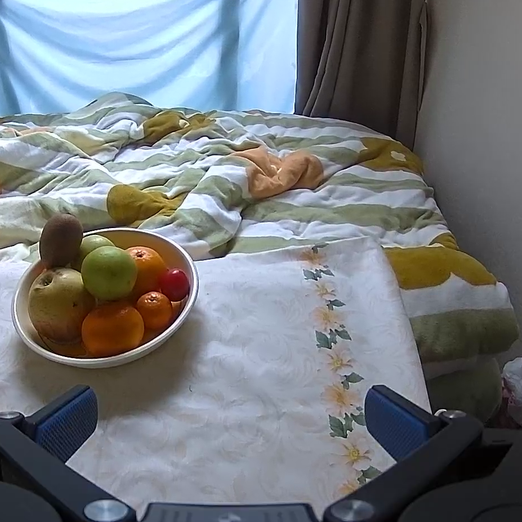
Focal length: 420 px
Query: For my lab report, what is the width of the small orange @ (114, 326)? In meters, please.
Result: approximately 0.058 metres
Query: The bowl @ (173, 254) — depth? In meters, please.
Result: approximately 0.453 metres
